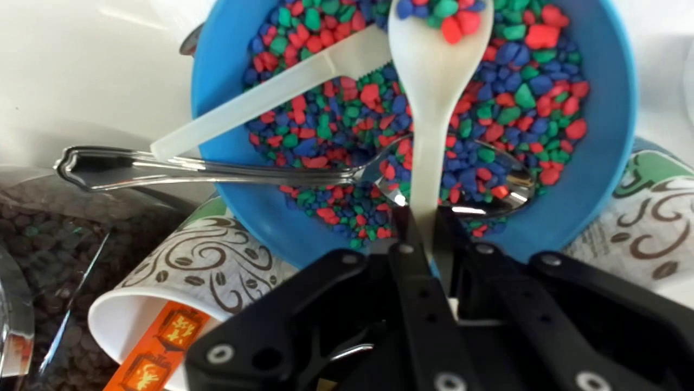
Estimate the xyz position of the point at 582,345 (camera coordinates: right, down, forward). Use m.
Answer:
(0.045, 0.029, 0.078)

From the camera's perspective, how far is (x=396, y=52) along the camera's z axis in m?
0.143

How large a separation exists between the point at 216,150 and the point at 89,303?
0.106 m

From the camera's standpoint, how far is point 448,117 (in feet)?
0.489

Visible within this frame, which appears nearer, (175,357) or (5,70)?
(175,357)

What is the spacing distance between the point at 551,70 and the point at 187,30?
0.518ft

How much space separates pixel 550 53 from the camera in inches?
5.78

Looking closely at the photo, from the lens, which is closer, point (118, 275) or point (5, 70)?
point (118, 275)

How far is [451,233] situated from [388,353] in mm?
67

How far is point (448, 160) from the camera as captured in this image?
18.5cm

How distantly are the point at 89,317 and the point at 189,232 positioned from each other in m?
0.059

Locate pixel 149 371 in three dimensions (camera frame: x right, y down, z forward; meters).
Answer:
(-0.107, 0.093, 0.213)

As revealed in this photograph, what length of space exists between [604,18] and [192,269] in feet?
0.620

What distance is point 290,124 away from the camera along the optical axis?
7.68 inches

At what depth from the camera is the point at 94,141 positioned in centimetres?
27.5

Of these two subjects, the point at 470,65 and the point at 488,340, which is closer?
the point at 488,340

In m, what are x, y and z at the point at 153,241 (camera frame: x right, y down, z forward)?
(-0.121, 0.027, 0.246)

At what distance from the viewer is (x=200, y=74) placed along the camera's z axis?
0.159 metres

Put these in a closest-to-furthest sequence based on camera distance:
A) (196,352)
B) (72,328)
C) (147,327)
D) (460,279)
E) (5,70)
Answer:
(196,352) < (460,279) < (72,328) < (147,327) < (5,70)

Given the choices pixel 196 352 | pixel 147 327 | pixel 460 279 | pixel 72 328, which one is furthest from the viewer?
pixel 147 327

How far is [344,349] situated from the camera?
11.8cm

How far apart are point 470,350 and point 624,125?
110 mm

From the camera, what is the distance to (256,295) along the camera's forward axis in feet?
0.657
